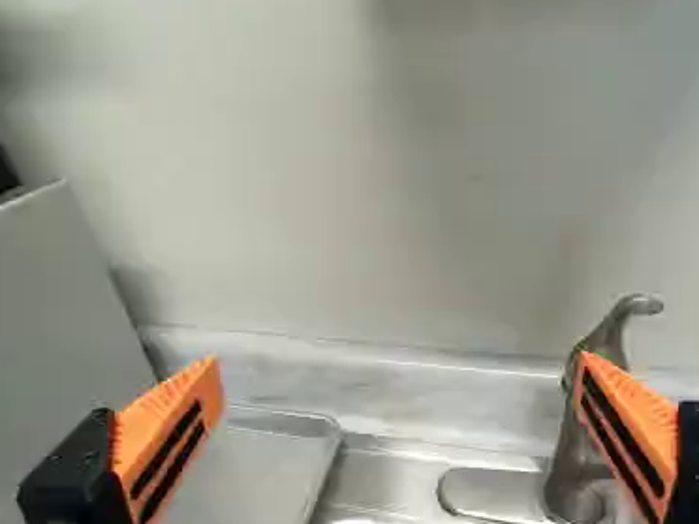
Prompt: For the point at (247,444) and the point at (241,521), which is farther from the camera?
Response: The point at (247,444)

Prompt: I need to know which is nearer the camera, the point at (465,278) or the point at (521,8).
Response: The point at (521,8)

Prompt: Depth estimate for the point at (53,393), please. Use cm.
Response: 44.4 cm

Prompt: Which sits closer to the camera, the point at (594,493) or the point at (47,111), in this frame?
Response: The point at (594,493)

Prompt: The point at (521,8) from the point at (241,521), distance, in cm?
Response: 53.2 cm

